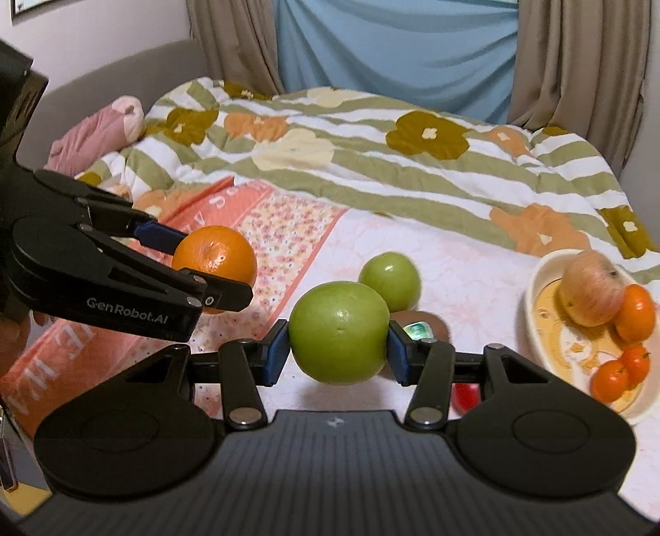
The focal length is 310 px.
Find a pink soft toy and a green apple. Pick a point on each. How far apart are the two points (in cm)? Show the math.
Pink soft toy: pixel (115, 127), depth ≈ 71.8 cm
Green apple: pixel (340, 320), depth ≈ 12.0 cm
Offset across the image ≈ 80.7 cm
Depth offset = 71.8 - 12.0 = 59.8 cm
Distance = sqrt(offset across the image^2 + depth offset^2) = sqrt(80.7^2 + 59.8^2) = 100.4 cm
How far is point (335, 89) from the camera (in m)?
1.14
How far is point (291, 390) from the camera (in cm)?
21.2
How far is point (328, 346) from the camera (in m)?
0.12
